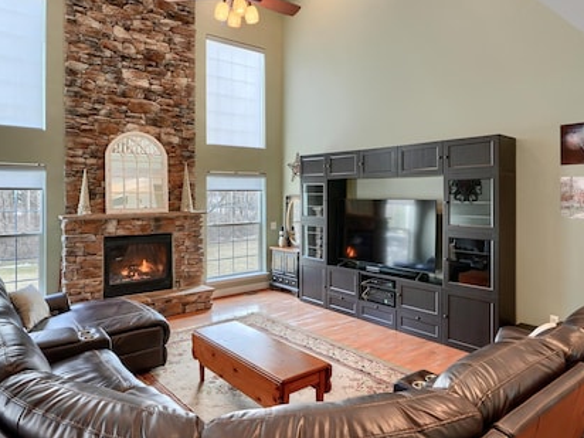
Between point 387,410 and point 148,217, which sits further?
point 148,217

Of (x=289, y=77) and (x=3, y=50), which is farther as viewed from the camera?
(x=289, y=77)

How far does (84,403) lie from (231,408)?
7.33 feet

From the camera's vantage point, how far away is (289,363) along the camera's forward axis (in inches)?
121

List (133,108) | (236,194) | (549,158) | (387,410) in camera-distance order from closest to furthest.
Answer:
(387,410), (549,158), (133,108), (236,194)

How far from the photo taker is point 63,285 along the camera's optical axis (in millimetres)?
5134

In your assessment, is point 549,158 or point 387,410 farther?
point 549,158

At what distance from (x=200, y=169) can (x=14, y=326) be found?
181 inches

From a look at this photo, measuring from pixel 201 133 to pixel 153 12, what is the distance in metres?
1.93

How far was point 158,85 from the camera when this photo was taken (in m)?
5.98

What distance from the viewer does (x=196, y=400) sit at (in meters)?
3.45

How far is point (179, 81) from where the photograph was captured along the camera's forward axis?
6206mm

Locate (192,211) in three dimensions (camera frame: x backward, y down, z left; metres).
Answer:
(-6.18, -0.12, 1.54)

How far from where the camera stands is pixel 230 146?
6.88 metres

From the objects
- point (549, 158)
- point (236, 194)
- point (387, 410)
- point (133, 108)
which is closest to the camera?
point (387, 410)

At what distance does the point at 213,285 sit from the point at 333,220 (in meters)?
2.27

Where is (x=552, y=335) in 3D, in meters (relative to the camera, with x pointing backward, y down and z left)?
(-2.13, 0.56, -1.26)

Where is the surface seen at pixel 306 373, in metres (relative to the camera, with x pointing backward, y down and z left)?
(-2.94, 1.07, -0.09)

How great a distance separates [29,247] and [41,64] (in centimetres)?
236

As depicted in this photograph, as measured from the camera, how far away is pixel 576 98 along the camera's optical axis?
13.7 feet

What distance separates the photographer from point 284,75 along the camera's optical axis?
7.43 metres

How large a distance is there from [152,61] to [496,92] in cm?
465

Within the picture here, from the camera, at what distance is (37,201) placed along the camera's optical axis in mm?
5082
